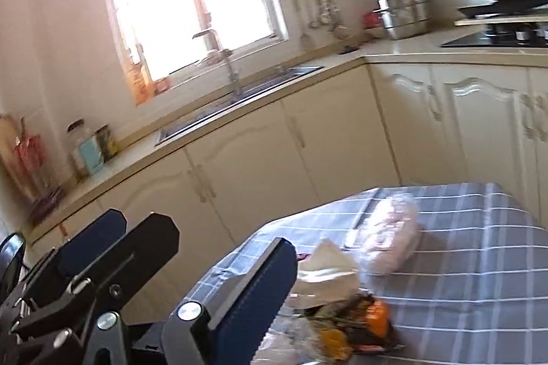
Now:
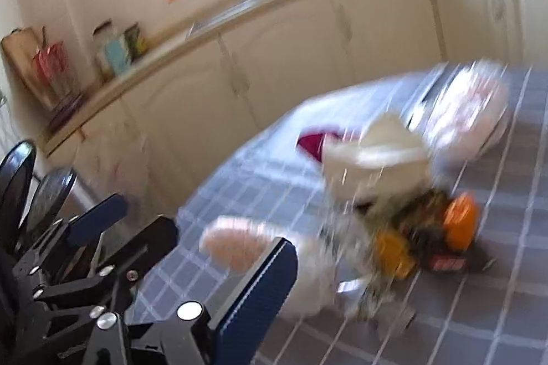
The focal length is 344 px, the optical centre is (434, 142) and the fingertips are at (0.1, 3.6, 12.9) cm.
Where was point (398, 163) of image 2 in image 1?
[336, 277]
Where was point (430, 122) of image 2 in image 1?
[358, 246]
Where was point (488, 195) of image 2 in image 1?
[401, 299]
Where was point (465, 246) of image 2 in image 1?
[383, 336]
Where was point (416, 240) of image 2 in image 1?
[350, 333]
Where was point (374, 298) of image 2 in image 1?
out of view
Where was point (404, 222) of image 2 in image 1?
[341, 321]
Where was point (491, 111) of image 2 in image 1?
[404, 234]
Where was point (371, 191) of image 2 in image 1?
[317, 300]
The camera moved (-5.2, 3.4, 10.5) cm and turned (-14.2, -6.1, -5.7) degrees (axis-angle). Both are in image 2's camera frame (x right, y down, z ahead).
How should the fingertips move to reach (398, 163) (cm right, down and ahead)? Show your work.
In image 1: (336, 277)
Lens distortion: too large to triangulate
Depth by eye ≈ 26.3 cm
Right of the camera = (x - centre x) * depth / focal length = (398 - 434) * 26.3 / 344 = -2.8 cm
Down from the camera = (y - centre y) * depth / focal length = (163 - 142) * 26.3 / 344 = 1.6 cm
Offset = (right, down, depth) - fingertips = (-2.8, 1.6, 26.3) - (0.1, 3.6, 12.9) = (-2.9, -2.0, 13.4) cm
Between the fingers? no
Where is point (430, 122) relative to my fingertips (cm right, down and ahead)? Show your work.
In image 1: (358, 246)
Lens distortion: too large to triangulate
Depth by eye ≈ 33.6 cm
Right of the camera = (x - centre x) * depth / focal length = (430 - 434) * 33.6 / 344 = -0.4 cm
Down from the camera = (y - centre y) * depth / focal length = (122 - 142) * 33.6 / 344 = -2.0 cm
Offset = (right, down, depth) - fingertips = (-0.4, -2.0, 33.6) - (0.1, 3.6, 12.9) = (-0.5, -5.6, 20.7) cm
Between the fingers? no
